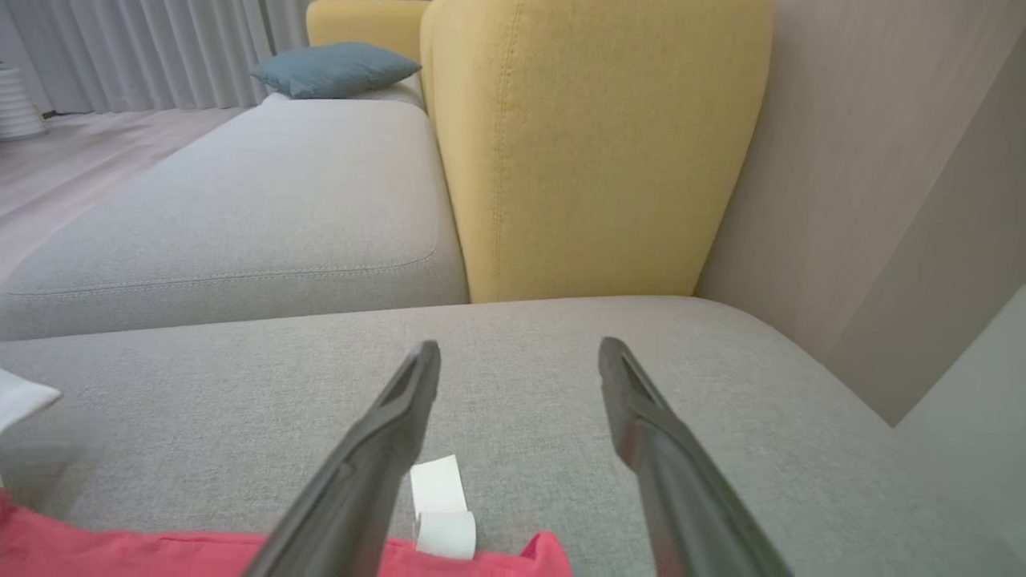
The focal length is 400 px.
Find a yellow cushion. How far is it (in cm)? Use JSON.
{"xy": [594, 145], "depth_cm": 38.1}
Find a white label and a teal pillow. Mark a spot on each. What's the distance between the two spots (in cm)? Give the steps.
White label: pixel (438, 496), depth ~ 20.1 cm
Teal pillow: pixel (333, 68), depth ~ 128.6 cm
Difference in the image plane ~ 108.1 cm
Depth difference = 128.6 - 20.1 = 108.5 cm
Total distance = sqrt(difference in the image plane**2 + depth difference**2) = sqrt(108.1**2 + 108.5**2) = 153.2 cm
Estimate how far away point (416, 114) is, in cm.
117.2
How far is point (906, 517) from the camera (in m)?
0.214
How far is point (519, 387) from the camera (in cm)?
27.0
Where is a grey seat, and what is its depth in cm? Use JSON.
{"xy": [240, 201], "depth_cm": 53.4}
